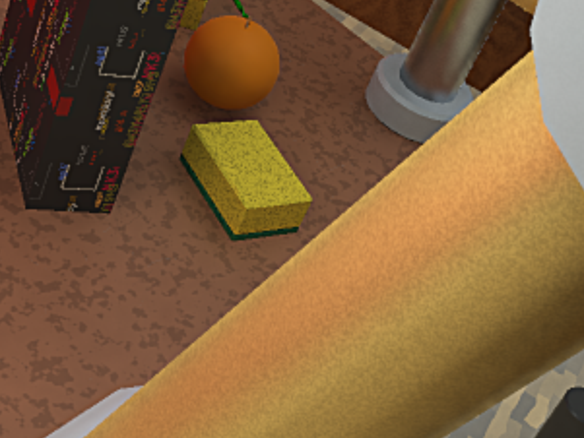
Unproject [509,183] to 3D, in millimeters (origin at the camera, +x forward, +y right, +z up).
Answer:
(328, 53, 9)

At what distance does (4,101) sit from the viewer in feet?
3.368

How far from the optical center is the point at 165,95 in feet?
3.642

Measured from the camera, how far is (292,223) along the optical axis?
40.39 inches

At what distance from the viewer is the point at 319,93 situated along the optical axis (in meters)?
1.190

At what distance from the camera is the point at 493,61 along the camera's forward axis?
4.555 feet

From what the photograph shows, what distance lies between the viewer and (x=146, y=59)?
0.890 m

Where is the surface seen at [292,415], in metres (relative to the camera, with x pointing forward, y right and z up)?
(0.399, 0.000, -0.057)

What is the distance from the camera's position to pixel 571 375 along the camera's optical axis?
1.029 meters

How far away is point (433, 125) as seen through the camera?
1.170 m
